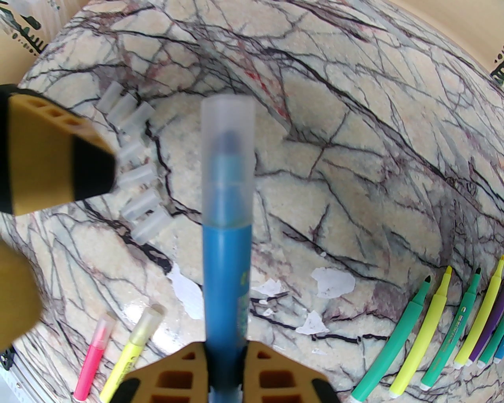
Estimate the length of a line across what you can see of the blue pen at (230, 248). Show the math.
Physical span ~ 1.3 cm
Edges: (203, 248), (251, 248)
Apparent span = 251 - 203 = 48 px
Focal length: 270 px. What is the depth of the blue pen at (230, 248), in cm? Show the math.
Depth = focal length * physical span / apparent span = 270 * 1.3 / 48 = 7.3 cm
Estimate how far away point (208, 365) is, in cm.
8.0
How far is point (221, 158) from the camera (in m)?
0.069
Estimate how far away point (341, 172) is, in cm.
19.9
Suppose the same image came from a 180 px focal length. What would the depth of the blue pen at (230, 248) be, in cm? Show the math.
Depth = focal length * physical span / apparent span = 180 * 1.3 / 48 = 4.9 cm
